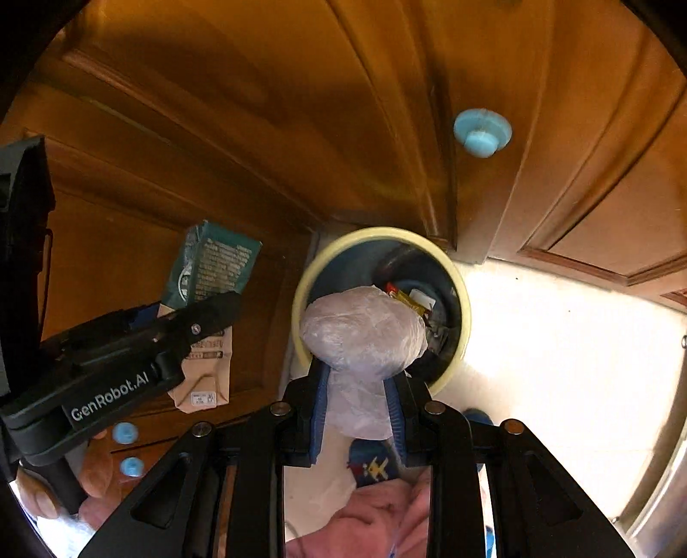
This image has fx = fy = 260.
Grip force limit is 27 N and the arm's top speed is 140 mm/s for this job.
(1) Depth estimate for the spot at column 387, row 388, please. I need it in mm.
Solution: 106
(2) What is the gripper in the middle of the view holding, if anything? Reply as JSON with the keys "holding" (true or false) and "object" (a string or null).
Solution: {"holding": true, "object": "crumpled white plastic bag"}
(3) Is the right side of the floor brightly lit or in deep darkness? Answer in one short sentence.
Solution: The right side of the floor is brightly lit.
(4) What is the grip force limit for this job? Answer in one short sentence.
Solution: The grip force limit is 27 N.
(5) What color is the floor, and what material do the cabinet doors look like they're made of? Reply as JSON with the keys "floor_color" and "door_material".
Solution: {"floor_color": "white", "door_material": "wood"}
